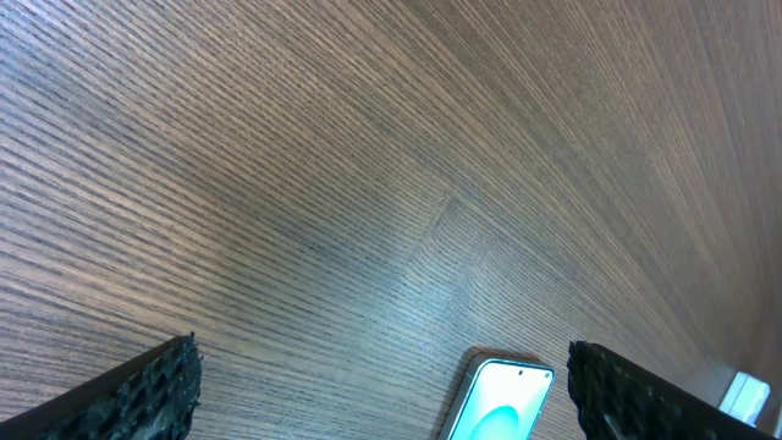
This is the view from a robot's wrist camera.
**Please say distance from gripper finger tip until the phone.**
0.147m

